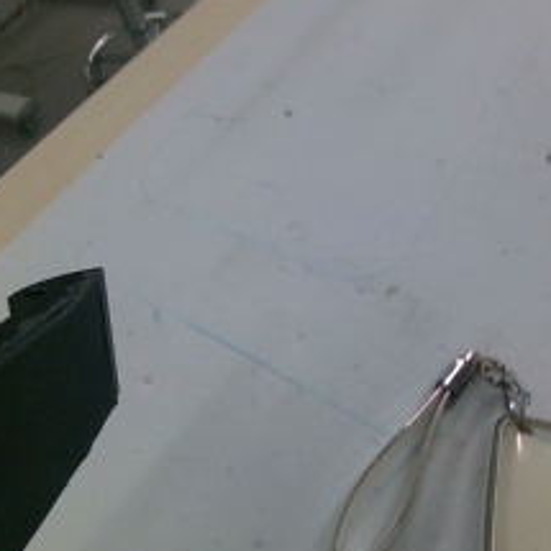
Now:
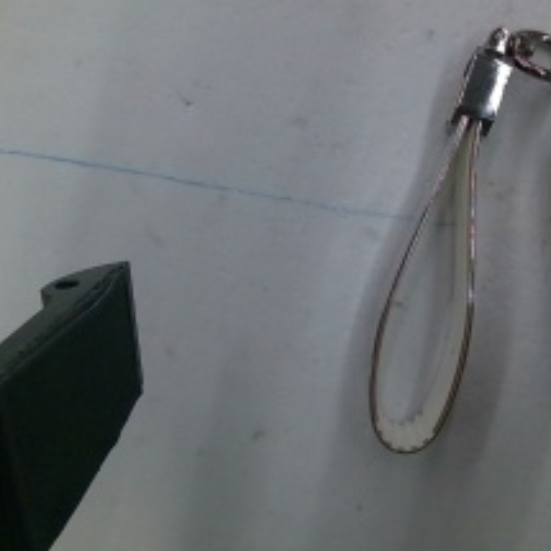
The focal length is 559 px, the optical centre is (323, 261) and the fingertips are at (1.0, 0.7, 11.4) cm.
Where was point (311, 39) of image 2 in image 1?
[378, 328]
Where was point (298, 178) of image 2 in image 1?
[346, 395]
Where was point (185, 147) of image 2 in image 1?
[291, 358]
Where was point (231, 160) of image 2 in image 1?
[313, 373]
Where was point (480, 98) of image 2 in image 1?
[446, 375]
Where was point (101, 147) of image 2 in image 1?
[247, 343]
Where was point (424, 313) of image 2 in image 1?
[389, 502]
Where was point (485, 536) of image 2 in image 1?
out of view
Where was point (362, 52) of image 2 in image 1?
[402, 342]
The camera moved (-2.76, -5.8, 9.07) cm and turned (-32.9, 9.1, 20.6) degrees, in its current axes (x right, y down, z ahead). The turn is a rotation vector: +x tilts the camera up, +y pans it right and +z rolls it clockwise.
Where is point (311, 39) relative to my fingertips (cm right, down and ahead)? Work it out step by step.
In image 1: (378, 328)
Lens distortion: small
Without the rotation = (378, 328) rotated by (32.9, -9.1, -20.6) degrees = (249, -15)
Shift in x = 249 - 311 = -62 px
Pixels from centre = 249 - 323 = -74 px
Depth = (focal length * move right - pixels from centre * move ahead) / shift = (559 * (-2.76) - (-74) * 9.07) / (-62) = (-1542.84 - (-671.18)) / (-62) = -871.66 / (-62) = 14.1 cm
Right of the camera = (x - centre x) * depth / focal length = (311 - 323) * 14.1 / 559 = -0.3 cm
Down from the camera = (y - centre y) * depth / focal length = (39 - 261) * 14.1 / 559 = -5.6 cm
Offset = (right, down, depth) - fingertips = (-0.3, -5.6, 14.1) - (1.0, 0.7, 11.4) = (-1.3, -6.3, 2.7) cm
Between the fingers? no
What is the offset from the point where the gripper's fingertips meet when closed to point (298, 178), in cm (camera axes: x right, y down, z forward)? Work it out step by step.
In image 1: (346, 395)
Lens distortion: small
Without the rotation = (346, 395) rotated by (32.9, -9.1, -20.6) degrees = (243, 70)
Shift in y = 70 - 178 = -108 px
Pixels from centre = 70 - 261 = -191 px
Depth = (focal length * move down - pixels from centre * move ahead) / shift = (559 * (-5.8) - (-191) * 9.07) / (-108) = (-3242.2 - (-1732.37)) / (-108) = -1509.83 / (-108) = 14.0 cm
Right of the camera = (x - centre x) * depth / focal length = (298 - 323) * 14.0 / 559 = -0.6 cm
Down from the camera = (y - centre y) * depth / focal length = (178 - 261) * 14.0 / 559 = -2.1 cm
Offset = (right, down, depth) - fingertips = (-0.6, -2.1, 14.0) - (1.0, 0.7, 11.4) = (-1.6, -2.8, 2.6) cm
Between the fingers? no
